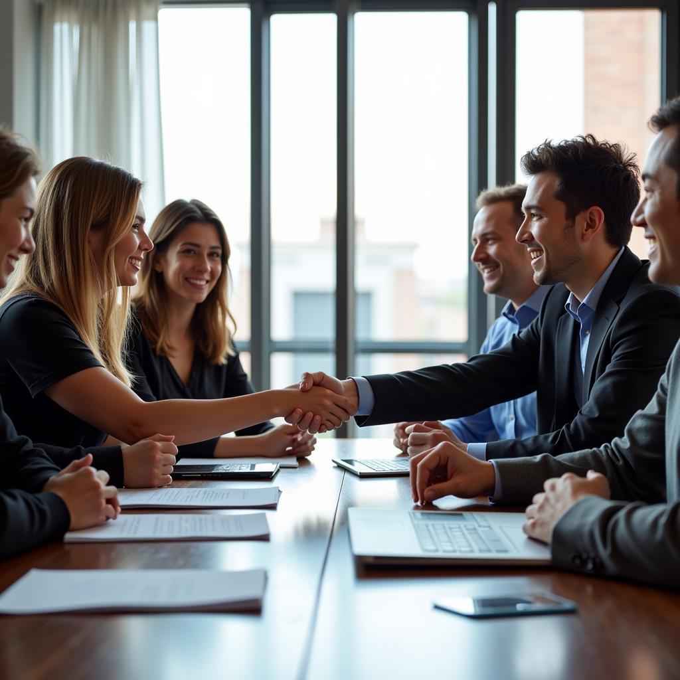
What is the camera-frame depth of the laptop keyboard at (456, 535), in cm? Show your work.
Edge pixels: (417, 540), (512, 545)
True span across the line of sight ≈ 15.4 cm
Span in the image = sqrt((512 - 417)^2 + (545 - 540)^2) = 95 px
Focal length ≈ 770 px
Depth = focal length * true span / span in the image = 770 * 15.4 / 95 = 124.8 cm
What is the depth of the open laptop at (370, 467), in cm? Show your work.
Edge pixels: (334, 463), (409, 463)
True span across the line of sight ≈ 19.6 cm
Span in the image = 409 - 334 = 75 px
Depth = focal length * true span / span in the image = 770 * 19.6 / 75 = 201.2 cm
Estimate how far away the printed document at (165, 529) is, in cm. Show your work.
Edge pixels: (67, 532), (269, 529)
True span across the line of sight ≈ 35.1 cm
Span in the image = sqrt((269 - 67)^2 + (532 - 529)^2) = 202 px
Depth = focal length * true span / span in the image = 770 * 35.1 / 202 = 133.8 cm
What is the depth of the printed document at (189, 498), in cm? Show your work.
Edge pixels: (118, 498), (279, 497)
True span across the line of sight ≈ 33.6 cm
Span in the image = sqrt((279 - 118)^2 + (498 - 497)^2) = 161 px
Depth = focal length * true span / span in the image = 770 * 33.6 / 161 = 160.7 cm
